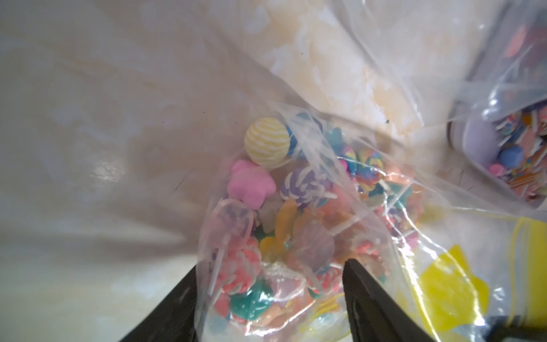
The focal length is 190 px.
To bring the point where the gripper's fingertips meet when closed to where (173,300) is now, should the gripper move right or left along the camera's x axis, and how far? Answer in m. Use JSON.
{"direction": "left", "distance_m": 0.036}

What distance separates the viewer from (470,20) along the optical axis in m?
0.13

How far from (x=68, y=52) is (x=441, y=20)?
0.633 ft

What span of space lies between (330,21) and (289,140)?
0.193ft

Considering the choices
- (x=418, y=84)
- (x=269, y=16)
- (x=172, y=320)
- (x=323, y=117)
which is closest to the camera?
(x=172, y=320)

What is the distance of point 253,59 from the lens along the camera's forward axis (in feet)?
0.28

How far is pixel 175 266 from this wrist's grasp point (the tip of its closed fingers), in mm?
54

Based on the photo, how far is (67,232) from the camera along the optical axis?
0.08 m

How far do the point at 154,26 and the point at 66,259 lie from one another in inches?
3.84

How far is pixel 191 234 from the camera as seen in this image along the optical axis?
101 mm

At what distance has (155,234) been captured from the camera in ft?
0.31

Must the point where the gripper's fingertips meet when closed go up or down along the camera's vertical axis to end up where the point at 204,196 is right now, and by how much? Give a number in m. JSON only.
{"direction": "up", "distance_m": 0.035}

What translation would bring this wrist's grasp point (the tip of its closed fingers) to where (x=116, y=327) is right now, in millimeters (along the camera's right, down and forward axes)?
(-83, 30, 6)

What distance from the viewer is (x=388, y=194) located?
125 millimetres

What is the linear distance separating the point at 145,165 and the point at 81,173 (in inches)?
0.84

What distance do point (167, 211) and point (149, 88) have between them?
0.05 metres

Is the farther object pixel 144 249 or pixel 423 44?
pixel 423 44

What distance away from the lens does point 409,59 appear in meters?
0.12

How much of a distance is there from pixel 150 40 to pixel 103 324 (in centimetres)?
12.9

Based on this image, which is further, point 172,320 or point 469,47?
point 469,47

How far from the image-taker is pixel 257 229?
0.295ft

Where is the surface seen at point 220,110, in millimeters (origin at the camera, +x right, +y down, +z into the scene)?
(-25, -24, 88)

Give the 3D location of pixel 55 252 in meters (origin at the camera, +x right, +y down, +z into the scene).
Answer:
(-0.091, 0.034, 0.080)

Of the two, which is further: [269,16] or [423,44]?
[423,44]

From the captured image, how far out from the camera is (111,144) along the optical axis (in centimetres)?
7.6

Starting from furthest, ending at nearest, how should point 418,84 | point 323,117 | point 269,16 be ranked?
point 418,84 → point 323,117 → point 269,16

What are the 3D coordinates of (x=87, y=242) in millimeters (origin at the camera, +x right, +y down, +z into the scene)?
(-81, 31, 83)
